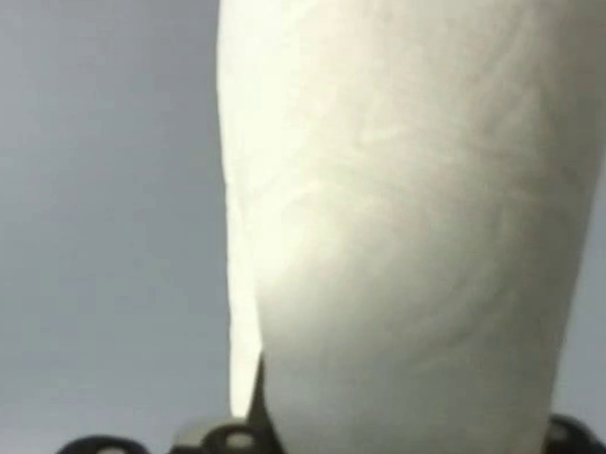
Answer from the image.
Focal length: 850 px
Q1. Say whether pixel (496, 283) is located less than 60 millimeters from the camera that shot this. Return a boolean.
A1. False

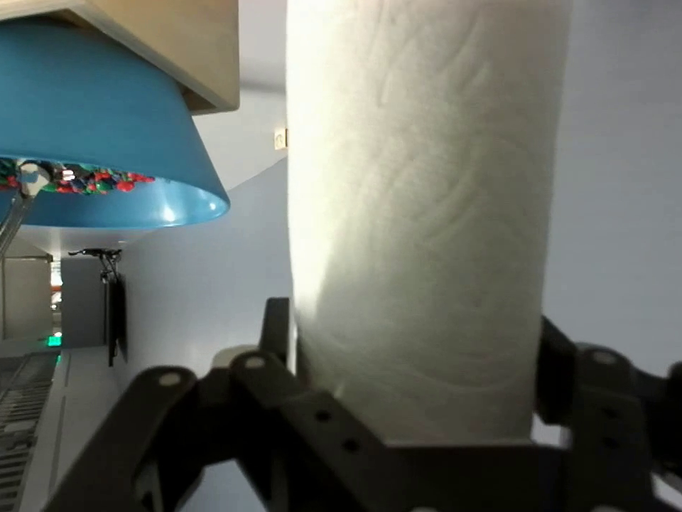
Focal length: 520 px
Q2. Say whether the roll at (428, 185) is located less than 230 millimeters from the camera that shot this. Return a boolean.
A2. True

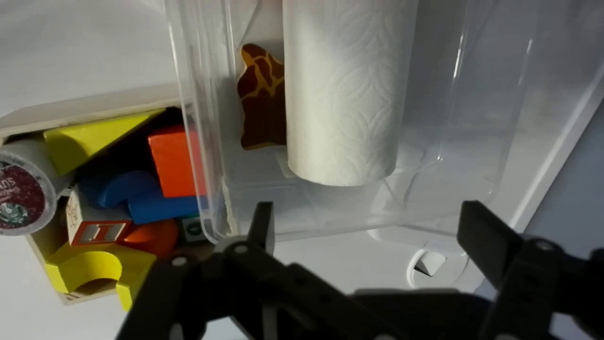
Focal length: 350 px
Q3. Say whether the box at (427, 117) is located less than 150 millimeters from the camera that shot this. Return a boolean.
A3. False

